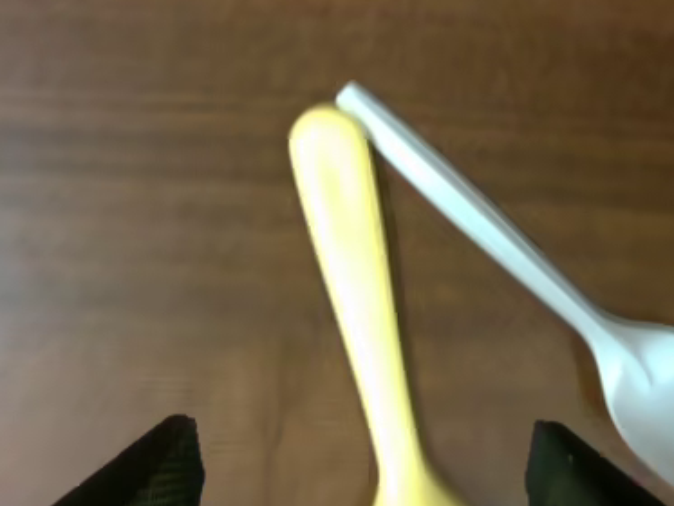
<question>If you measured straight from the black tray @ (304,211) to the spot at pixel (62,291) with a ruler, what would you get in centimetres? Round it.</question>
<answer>The camera can't see the black tray from here.</answer>
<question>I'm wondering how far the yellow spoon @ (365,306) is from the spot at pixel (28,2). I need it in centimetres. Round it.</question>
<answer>Measured in 3D, the distance from the spot at pixel (28,2) to the yellow spoon @ (365,306) is 14 centimetres.</answer>
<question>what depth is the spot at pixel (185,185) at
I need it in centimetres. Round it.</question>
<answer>The spot at pixel (185,185) sits 17 centimetres from the camera.</answer>
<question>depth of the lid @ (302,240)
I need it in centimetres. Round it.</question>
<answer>This photo doesn't show any lid.</answer>
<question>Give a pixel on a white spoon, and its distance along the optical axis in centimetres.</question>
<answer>(658,396), 17 centimetres</answer>
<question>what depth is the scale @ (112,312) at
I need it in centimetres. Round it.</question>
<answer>I can't find the scale in this picture.</answer>
